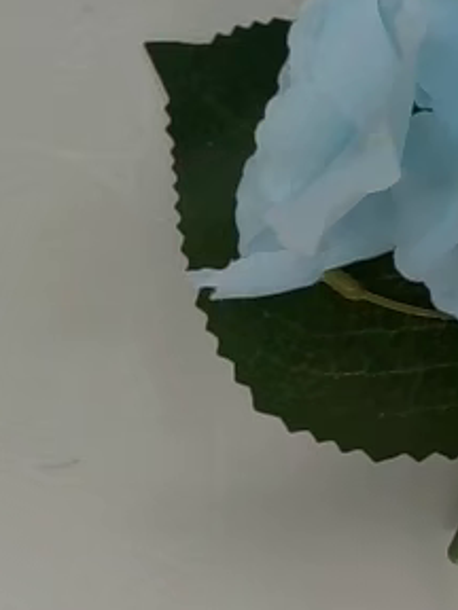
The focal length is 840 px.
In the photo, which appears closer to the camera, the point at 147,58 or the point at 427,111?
the point at 427,111

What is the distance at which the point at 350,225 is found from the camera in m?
0.13

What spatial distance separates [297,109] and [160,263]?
0.06m

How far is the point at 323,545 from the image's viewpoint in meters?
0.23

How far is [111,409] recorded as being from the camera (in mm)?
210

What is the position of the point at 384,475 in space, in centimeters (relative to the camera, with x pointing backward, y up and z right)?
(-21.8, -4.6, 4.2)

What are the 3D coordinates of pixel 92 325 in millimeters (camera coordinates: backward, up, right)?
(-199, -5, -32)

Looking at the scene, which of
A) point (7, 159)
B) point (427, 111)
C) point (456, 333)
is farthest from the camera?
point (7, 159)

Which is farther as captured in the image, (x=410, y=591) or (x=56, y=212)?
(x=410, y=591)

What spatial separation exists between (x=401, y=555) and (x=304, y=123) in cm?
13.6

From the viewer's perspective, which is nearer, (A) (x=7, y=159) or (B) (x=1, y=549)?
(A) (x=7, y=159)

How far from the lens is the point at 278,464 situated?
0.711 feet

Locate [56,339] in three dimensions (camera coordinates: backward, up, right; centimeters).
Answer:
(-20.1, -0.9, -4.1)

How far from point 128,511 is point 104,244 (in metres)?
0.08

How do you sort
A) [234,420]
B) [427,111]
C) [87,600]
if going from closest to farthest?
[427,111]
[234,420]
[87,600]

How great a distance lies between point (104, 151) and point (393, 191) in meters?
0.08

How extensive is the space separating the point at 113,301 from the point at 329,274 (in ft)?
0.21

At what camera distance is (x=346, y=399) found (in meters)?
0.16

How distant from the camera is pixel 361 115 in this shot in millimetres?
136

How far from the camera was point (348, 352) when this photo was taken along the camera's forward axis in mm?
158

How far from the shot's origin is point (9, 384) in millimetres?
207

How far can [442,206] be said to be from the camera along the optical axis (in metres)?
0.12

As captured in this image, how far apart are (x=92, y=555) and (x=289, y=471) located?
61mm
